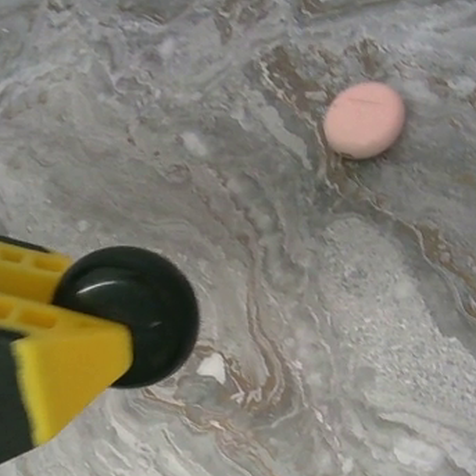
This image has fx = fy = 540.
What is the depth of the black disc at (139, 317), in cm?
15.9
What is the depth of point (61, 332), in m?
0.14
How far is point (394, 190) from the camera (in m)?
0.33
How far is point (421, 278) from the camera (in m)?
0.31
